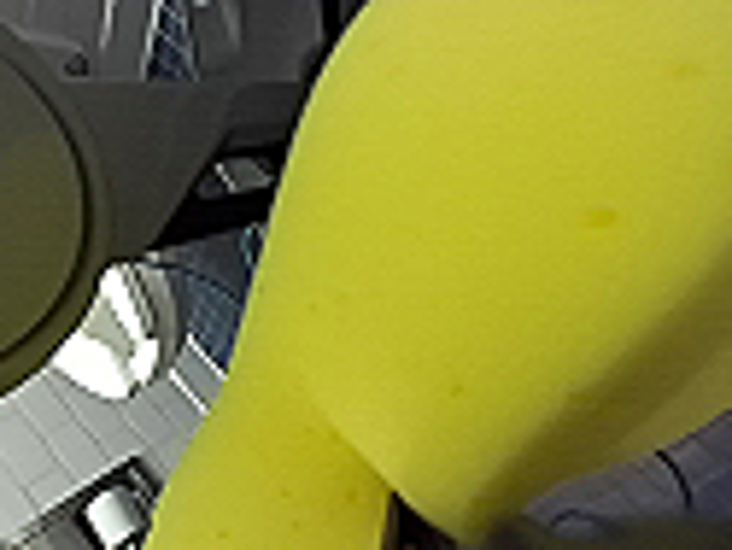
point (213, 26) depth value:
63.4 cm
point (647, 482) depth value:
77.6 cm
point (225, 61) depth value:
63.5 cm
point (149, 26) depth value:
106.2 cm
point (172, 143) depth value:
23.0 cm
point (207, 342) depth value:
121.4 cm
